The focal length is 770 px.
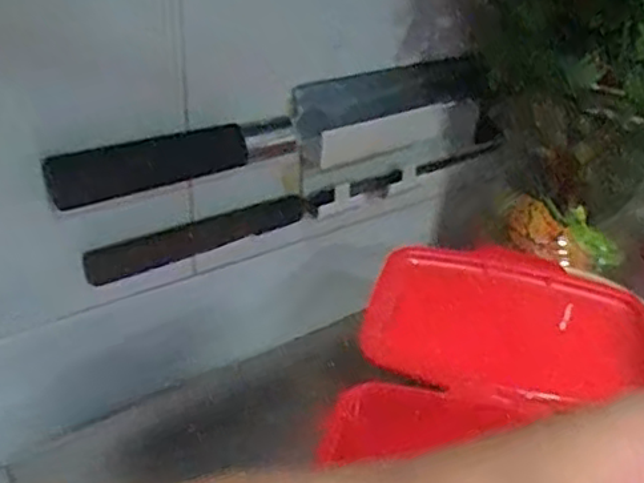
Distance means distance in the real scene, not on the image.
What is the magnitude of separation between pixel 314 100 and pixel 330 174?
0.056 meters

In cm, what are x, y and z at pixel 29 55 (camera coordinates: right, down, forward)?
(-13.5, -8.5, 38.1)

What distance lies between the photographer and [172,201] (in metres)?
0.449

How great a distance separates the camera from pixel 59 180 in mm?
413

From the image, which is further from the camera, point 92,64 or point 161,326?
point 161,326

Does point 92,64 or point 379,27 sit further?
point 379,27

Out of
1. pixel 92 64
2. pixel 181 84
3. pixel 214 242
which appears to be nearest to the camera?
pixel 92 64

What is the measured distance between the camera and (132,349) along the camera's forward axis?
0.487 metres

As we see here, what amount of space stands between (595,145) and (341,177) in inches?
6.53

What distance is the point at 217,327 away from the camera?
0.516 meters

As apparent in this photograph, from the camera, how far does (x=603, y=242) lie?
0.504 meters

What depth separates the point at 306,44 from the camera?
0.460 meters

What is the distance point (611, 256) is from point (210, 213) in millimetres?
261

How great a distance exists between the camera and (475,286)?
46.0cm

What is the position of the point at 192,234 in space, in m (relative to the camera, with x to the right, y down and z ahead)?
(-0.077, -0.003, 0.473)

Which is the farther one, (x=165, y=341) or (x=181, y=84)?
(x=165, y=341)

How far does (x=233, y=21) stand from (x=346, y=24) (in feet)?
0.292

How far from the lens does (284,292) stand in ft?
1.763

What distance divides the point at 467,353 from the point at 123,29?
26.1cm

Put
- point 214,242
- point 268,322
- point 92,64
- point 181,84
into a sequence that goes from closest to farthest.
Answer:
point 92,64
point 181,84
point 214,242
point 268,322

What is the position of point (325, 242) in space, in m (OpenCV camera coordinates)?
(0.003, 0.002, 0.549)

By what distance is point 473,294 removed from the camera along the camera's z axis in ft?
1.512

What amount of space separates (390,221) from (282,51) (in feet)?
0.546
